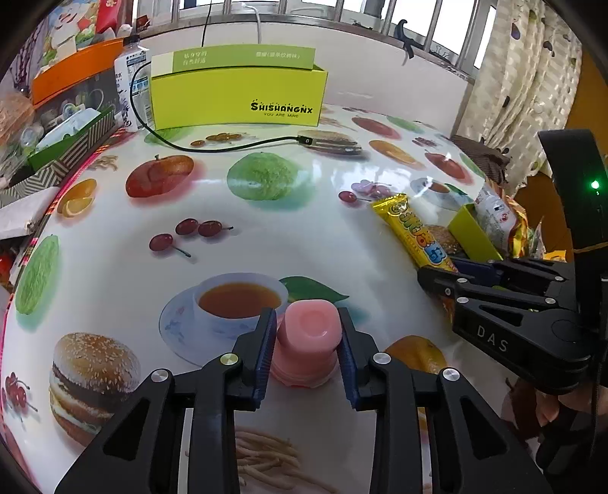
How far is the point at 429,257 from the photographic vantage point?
0.533 feet

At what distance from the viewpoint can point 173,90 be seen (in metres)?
0.242

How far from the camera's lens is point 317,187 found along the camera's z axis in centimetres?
22.4

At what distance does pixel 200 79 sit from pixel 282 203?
243 millimetres

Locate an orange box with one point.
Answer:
[76, 68]

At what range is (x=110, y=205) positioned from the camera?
0.173 metres

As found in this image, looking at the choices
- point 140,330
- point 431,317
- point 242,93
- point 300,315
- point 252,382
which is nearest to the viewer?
point 252,382

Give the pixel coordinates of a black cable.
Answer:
(212, 151)

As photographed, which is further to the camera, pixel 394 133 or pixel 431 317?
pixel 394 133

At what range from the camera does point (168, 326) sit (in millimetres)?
122

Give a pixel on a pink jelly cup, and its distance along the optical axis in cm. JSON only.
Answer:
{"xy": [310, 338], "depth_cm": 8.8}

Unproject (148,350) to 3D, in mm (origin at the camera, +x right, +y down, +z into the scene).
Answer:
(-93, 57, 110)

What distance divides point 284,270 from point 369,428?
4.64 inches

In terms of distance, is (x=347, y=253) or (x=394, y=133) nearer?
(x=347, y=253)

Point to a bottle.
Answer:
(125,68)

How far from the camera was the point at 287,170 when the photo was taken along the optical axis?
23.7 cm

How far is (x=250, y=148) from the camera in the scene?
0.258 m

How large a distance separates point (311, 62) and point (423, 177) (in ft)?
0.742

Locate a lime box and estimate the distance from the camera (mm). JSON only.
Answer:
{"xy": [235, 95], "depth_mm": 273}

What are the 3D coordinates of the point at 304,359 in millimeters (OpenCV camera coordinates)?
(1, 43, 91)

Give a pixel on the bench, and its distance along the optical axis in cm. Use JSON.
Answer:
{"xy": [266, 235], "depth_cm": 17.7}

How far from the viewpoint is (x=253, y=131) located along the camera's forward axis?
0.294 metres

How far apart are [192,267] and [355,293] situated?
0.377 feet
